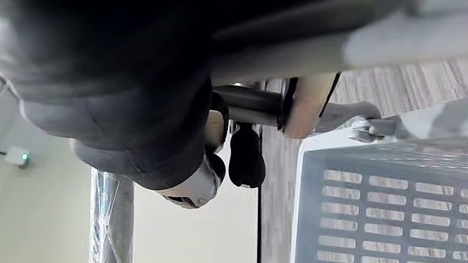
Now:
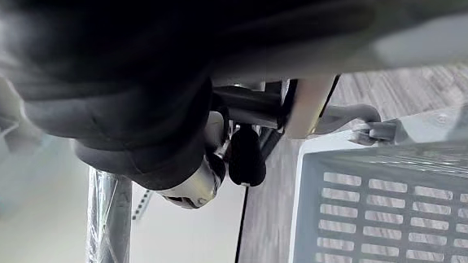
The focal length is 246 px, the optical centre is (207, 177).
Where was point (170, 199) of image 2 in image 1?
on the gripper
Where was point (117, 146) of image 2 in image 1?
on the gripper
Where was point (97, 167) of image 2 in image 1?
on the gripper
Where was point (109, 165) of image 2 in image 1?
on the gripper
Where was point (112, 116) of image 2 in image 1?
on the gripper
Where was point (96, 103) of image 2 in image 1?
on the gripper
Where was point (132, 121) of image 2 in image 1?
on the gripper
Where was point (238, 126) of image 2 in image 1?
moved
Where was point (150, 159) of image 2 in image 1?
on the gripper
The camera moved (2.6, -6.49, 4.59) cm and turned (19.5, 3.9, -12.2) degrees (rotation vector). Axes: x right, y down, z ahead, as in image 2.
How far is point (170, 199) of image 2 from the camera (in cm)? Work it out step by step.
Same point in image 1: it moves with the camera, so can't triangulate
Depth ≈ 10.4 cm
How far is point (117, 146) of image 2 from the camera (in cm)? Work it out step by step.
Same point in image 1: it moves with the camera, so can't triangulate
Depth ≈ 6.5 cm
